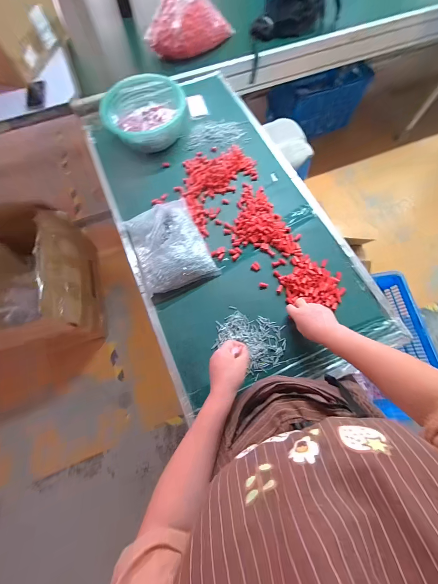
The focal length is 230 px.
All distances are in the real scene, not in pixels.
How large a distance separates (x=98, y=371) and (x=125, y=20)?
1851 mm

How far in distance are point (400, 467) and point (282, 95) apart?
6.903ft

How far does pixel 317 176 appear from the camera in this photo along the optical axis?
1777mm

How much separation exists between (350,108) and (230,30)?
3.694 feet

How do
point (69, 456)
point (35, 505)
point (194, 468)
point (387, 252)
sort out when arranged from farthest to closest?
point (387, 252)
point (69, 456)
point (35, 505)
point (194, 468)

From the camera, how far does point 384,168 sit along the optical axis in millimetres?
1653

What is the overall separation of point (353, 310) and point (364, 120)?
1857 millimetres

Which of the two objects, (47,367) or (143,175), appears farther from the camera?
(47,367)

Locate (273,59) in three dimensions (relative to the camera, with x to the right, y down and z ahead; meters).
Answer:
(0.244, -1.035, 1.014)

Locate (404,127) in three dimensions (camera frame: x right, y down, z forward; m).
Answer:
(1.315, -1.166, 1.617)

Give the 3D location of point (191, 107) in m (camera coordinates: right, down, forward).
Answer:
(-0.101, -0.685, 0.848)

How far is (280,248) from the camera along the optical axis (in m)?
0.677

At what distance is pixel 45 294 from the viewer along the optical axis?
94.4 centimetres

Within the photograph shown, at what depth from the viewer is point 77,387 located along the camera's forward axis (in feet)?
4.300

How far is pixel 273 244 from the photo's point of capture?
2.233 ft

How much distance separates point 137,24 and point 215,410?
5.624ft

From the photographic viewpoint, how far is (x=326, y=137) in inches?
70.78

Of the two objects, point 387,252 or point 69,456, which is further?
point 387,252

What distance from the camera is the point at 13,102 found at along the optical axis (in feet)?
4.368

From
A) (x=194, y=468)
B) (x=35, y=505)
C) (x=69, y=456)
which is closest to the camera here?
(x=194, y=468)

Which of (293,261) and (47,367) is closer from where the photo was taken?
(293,261)

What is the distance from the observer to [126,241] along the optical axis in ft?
2.296

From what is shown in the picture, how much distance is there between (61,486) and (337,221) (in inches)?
93.60
